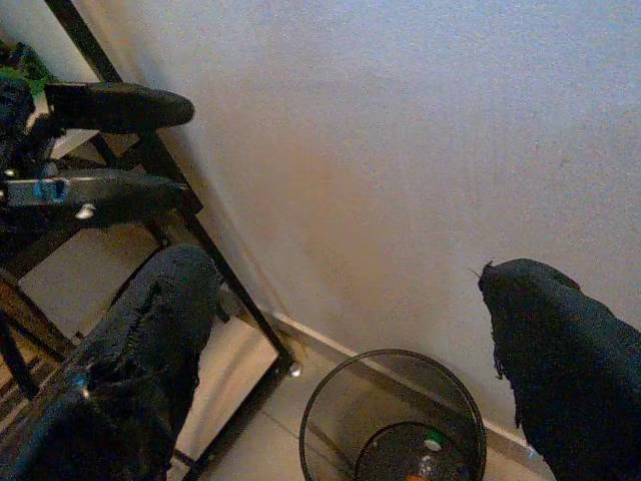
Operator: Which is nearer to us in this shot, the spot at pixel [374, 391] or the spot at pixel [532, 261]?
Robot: the spot at pixel [532, 261]
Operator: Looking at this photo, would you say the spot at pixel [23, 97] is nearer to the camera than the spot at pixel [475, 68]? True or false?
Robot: true
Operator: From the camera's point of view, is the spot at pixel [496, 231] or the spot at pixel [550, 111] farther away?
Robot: the spot at pixel [496, 231]
